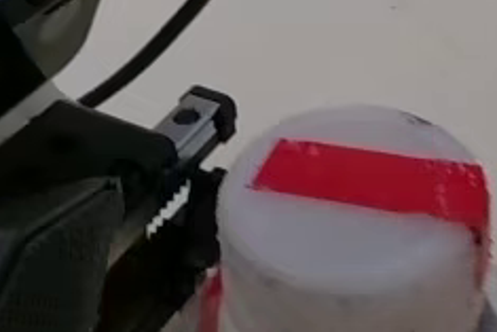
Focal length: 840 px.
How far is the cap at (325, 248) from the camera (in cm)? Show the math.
Real size ≈ 3.4 cm
Opposite edges: (223, 248), (487, 248)
Size in the image = 487 − 223 = 264 px
Distance from the camera = focal length × real size / size in the image = 840 × 3.4 / 264 = 10.8 cm
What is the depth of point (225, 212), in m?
0.111
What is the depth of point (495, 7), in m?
0.469
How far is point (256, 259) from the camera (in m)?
0.105
